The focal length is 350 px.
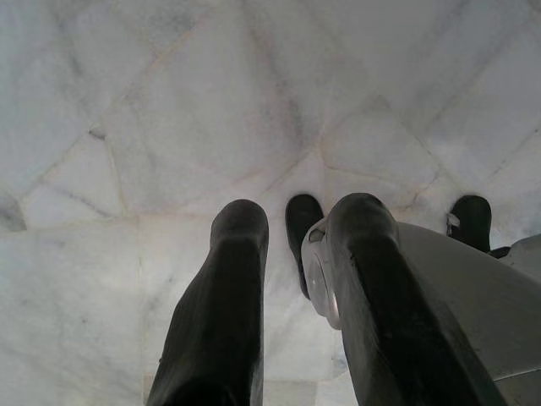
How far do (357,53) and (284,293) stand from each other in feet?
1.425

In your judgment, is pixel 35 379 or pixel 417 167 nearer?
pixel 417 167

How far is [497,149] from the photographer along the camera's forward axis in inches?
23.18

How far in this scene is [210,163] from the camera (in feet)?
1.973

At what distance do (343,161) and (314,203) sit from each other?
8.8 centimetres

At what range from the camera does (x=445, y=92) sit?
22.86 inches

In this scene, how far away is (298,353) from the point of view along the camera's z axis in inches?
24.92

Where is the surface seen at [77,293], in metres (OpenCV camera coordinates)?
(-0.362, 0.168, 0.634)

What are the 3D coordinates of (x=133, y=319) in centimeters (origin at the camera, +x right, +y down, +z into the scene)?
(-25.8, 21.6, 63.5)

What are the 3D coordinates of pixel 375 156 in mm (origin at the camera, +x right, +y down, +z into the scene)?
(176, -78, 593)

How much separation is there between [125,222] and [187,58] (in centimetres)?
30.7

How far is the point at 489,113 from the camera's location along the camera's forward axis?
0.583 metres

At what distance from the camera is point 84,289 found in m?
0.633

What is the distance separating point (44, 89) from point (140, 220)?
283mm

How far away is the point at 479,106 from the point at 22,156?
0.804 meters

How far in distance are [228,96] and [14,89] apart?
0.377m

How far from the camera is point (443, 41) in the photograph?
1.875 feet

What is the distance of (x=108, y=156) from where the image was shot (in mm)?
606

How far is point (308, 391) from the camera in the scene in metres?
0.640
